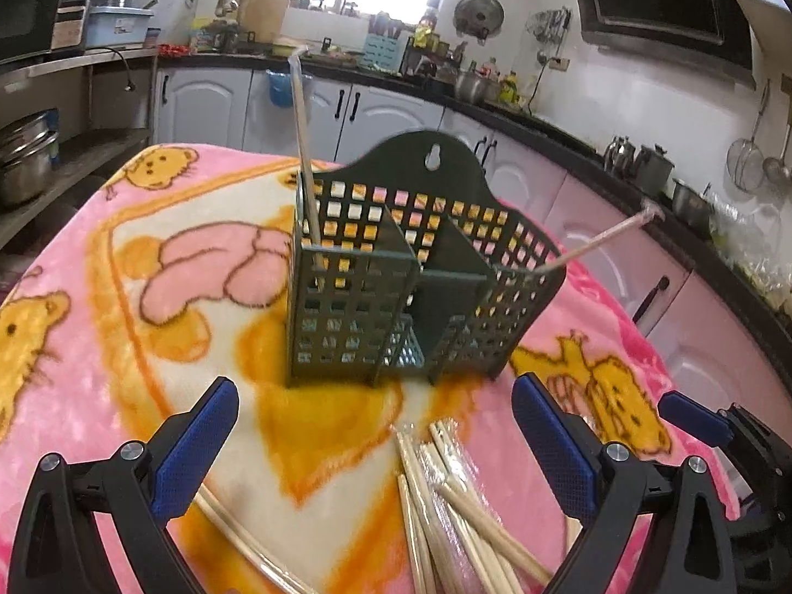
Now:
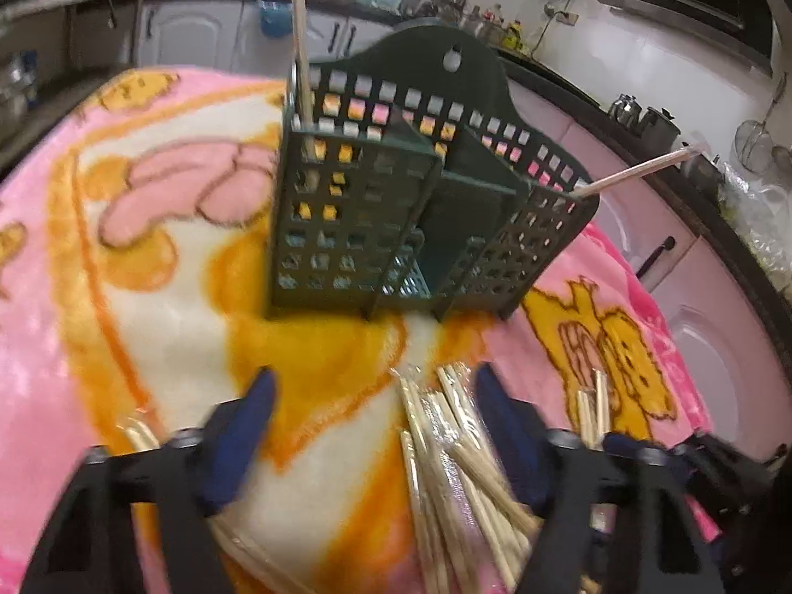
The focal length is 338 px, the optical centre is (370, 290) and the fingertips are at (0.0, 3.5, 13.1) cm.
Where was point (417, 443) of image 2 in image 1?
[411, 484]
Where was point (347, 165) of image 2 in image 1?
[345, 272]
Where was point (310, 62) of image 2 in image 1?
[314, 174]
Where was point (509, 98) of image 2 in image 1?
[486, 186]
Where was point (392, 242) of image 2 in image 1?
[386, 326]
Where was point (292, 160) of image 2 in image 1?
[303, 271]
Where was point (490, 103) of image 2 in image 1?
[470, 193]
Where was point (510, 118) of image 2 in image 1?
[488, 204]
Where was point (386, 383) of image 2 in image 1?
[386, 437]
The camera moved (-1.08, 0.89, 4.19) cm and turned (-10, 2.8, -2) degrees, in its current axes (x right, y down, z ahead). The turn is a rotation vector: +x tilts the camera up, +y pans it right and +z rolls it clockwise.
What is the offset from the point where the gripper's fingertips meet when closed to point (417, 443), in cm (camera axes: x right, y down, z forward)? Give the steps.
Match in image 1: (411, 484)
Lens distortion: too large to triangulate
Depth ~ 14.9 cm
Right of the camera ~ 2.3 cm
Down from the camera ~ 7.3 cm
Offset = (right, down, depth) - fingertips = (2.3, 7.3, 14.9) - (0.0, 3.5, 13.1) = (2.3, 3.8, 1.8) cm
Would the fingertips close on that exact spot? no
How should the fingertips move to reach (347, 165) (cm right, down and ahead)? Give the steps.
Match in image 1: (345, 272)
Lens distortion: too large to triangulate
Depth ~ 12.2 cm
Right of the camera ~ -0.9 cm
Down from the camera ~ -4.8 cm
Offset = (right, down, depth) - fingertips = (-0.9, -4.8, 12.2) - (0.0, 3.5, 13.1) = (-0.9, -8.3, -0.9) cm
Would the fingertips close on that exact spot? no
